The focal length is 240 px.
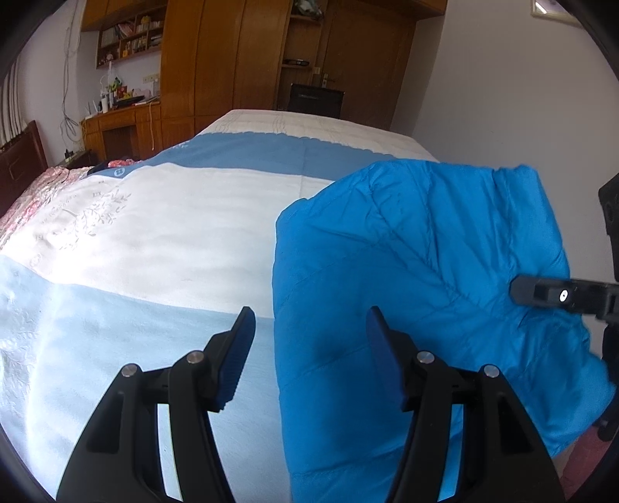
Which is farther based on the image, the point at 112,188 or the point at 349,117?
the point at 349,117

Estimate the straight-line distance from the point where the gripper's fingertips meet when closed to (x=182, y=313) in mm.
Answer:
172

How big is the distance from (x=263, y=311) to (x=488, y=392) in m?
0.235

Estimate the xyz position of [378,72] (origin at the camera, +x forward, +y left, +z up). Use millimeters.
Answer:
(2022, -774, 2020)

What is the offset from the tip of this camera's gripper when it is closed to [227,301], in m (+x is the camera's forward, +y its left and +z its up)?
(0.125, 0.093, -0.020)

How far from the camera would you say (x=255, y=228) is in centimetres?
35.9

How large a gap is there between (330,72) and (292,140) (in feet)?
6.879

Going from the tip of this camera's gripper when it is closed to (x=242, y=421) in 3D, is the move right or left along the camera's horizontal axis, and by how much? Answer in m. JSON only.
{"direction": "left", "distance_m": 0.055}

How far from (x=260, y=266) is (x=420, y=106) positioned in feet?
7.745

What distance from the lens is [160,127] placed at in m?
1.718

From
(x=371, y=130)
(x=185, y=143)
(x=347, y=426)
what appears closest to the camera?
(x=347, y=426)

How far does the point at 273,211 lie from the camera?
0.397 m

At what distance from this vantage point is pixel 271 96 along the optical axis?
1701mm

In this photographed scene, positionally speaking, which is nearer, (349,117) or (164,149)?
(164,149)

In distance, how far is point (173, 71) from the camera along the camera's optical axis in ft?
4.505

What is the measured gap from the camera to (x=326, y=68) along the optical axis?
199.5 centimetres

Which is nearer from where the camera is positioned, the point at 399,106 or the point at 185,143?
the point at 185,143

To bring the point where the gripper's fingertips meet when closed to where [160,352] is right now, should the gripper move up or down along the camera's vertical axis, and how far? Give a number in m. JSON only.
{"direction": "down", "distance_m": 0.063}

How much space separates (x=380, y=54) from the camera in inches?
73.40

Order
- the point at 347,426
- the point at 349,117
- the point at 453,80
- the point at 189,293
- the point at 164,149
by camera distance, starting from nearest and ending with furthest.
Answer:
1. the point at 347,426
2. the point at 189,293
3. the point at 453,80
4. the point at 164,149
5. the point at 349,117

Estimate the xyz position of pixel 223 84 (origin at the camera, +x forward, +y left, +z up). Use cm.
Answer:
(156.5, 73.4, 144.3)

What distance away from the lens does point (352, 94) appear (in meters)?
2.217

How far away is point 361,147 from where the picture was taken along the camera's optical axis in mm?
756

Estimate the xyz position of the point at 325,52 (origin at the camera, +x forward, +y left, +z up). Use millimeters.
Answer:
(1850, -163, 2124)

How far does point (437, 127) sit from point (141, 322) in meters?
2.179

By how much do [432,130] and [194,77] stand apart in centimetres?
212.5

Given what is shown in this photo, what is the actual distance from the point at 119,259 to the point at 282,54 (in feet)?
6.615
